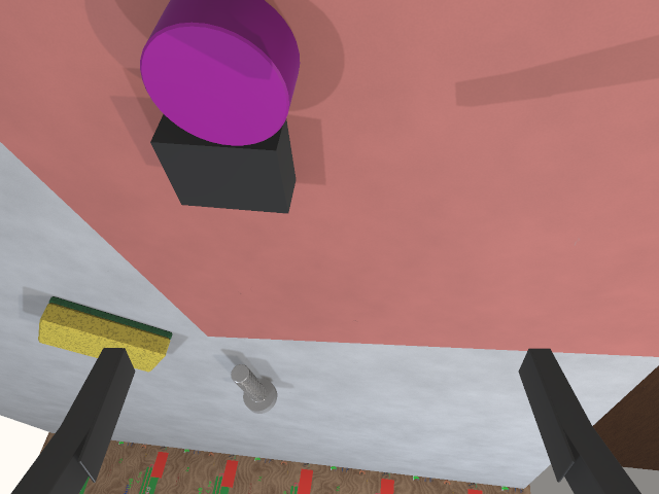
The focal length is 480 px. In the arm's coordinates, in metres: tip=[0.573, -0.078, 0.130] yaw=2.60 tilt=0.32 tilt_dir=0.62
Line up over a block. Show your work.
Block: at (227, 170)
Where the gripper would land: (367, 77)
Offset right in the picture ≈ -0.058 m
Offset up in the picture ≈ -0.038 m
Picture right, in the arm's axes = (cos(yaw), sin(yaw)) = (cos(2.60), sin(2.60)) = (-0.857, 0.516)
Picture up, in the arm's axes = (-sin(yaw), cos(yaw)) = (-0.516, -0.857)
Move = offset right · picture right + offset up · picture up = -0.058 · (-0.857, 0.516) + (-0.038) · (-0.516, -0.857) = (0.069, 0.003) m
New position = tip + move = (0.573, -0.078) + (0.069, 0.003) = (0.642, -0.075) m
Length of the move = √(0.069² + 0.003²) = 0.069 m
Lined up already (within 0.02 m)? 0.069 ≥ 0.02, so no
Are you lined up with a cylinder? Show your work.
Cylinder: at (221, 69)
Where the gripper would land: (367, 77)
Offset right in the picture ≈ -0.049 m
Offset up in the picture ≈ 0.017 m
Picture right, in the arm's axes = (cos(yaw), sin(yaw)) = (cos(2.60), sin(2.60)) = (-0.857, 0.516)
Picture up, in the arm's axes = (-sin(yaw), cos(yaw)) = (-0.516, -0.857)
Move = offset right · picture right + offset up · picture up = -0.049 · (-0.857, 0.516) + 0.017 · (-0.516, -0.857) = (0.033, -0.040) m
New position = tip + move = (0.573, -0.078) + (0.033, -0.040) = (0.606, -0.118) m
Length of the move = √(0.033² + (-0.040)²) = 0.052 m
Lined up (within 0.02 m)? 0.052 ≥ 0.02, so no
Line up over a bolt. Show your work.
Bolt: at (254, 389)
Where the gripper would land: (367, 77)
Offset right in the picture ≈ -0.090 m
Offset up in the picture ≈ -0.395 m
Picture right, in the arm's axes = (cos(yaw), sin(yaw)) = (cos(2.60), sin(2.60)) = (-0.857, 0.516)
Picture up, in the arm's axes = (-sin(yaw), cos(yaw)) = (-0.516, -0.857)
Move = offset right · picture right + offset up · picture up = -0.090 · (-0.857, 0.516) + (-0.395) · (-0.516, -0.857) = (0.281, 0.292) m
New position = tip + move = (0.573, -0.078) + (0.281, 0.292) = (0.854, 0.214) m
Length of the move = √(0.281² + 0.292²) = 0.405 m
Lined up already (within 0.02 m)? 0.405 ≥ 0.02, so no
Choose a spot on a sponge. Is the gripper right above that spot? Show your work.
Sponge: at (101, 332)
Where the gripper would land: (367, 77)
Offset right in the picture ≈ -0.221 m
Offset up in the picture ≈ -0.290 m
Picture right, in the arm's axes = (cos(yaw), sin(yaw)) = (cos(2.60), sin(2.60)) = (-0.857, 0.516)
Picture up, in the arm's axes = (-sin(yaw), cos(yaw)) = (-0.516, -0.857)
Move = offset right · picture right + offset up · picture up = -0.221 · (-0.857, 0.516) + (-0.290) · (-0.516, -0.857) = (0.339, 0.134) m
New position = tip + move = (0.573, -0.078) + (0.339, 0.134) = (0.912, 0.056) m
Length of the move = √(0.339² + 0.134²) = 0.365 m
Lined up (within 0.02 m)? 0.365 ≥ 0.02, so no
